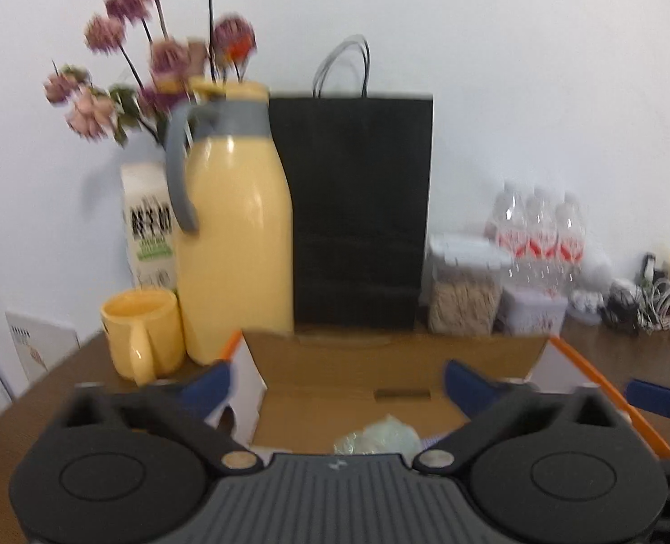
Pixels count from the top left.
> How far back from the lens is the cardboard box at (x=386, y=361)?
Depth: 314 mm.
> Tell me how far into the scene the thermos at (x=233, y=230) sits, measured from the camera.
Estimated at 320 mm.
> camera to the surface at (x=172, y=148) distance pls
257 mm, roughly.
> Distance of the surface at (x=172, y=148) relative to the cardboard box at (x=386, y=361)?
About 280 mm, straight-line.
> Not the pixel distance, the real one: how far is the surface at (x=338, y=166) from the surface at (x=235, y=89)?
About 181 mm, straight-line.
